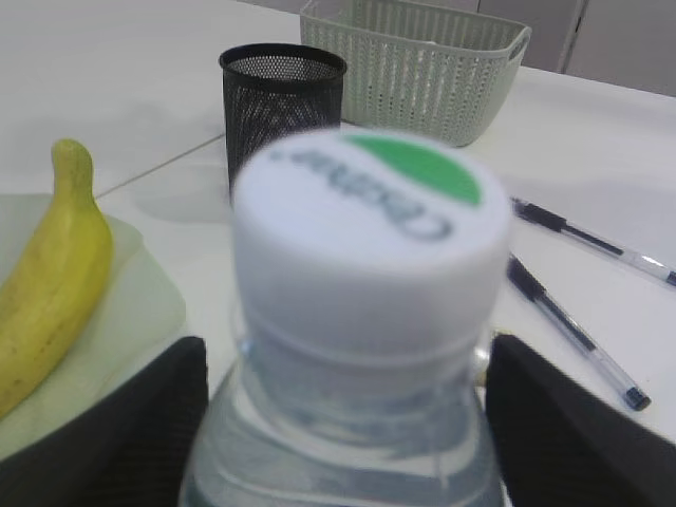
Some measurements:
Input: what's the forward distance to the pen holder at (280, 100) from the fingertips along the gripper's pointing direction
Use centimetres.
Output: Approximately 22.5 cm
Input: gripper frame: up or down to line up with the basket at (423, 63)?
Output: Up
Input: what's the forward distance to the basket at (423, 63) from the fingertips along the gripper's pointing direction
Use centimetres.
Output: Approximately 37.8 cm
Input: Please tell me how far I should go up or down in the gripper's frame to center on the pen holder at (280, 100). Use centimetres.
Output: 3.6 cm up
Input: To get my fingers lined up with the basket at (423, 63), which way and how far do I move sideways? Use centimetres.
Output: 6.8 cm right
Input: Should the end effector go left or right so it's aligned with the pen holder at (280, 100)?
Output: Left
